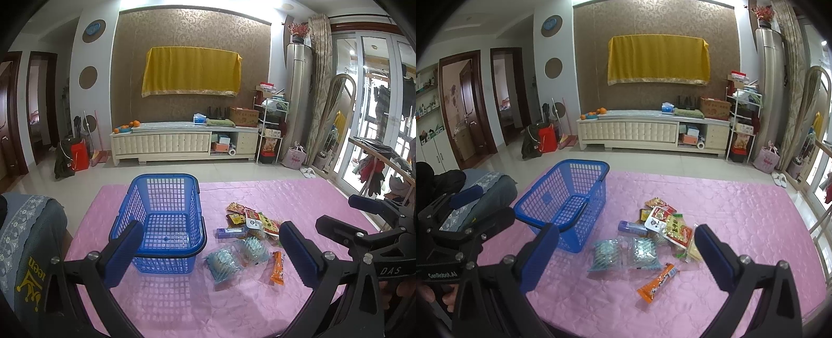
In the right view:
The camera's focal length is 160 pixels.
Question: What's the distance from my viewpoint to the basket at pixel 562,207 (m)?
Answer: 0.481 m.

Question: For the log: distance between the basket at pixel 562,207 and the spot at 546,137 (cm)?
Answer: 166.1 cm.

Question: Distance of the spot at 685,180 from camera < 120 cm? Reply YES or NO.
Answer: YES.

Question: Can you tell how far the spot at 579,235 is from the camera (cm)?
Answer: 32.9 cm.

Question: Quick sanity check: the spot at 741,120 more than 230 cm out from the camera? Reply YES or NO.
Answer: NO.

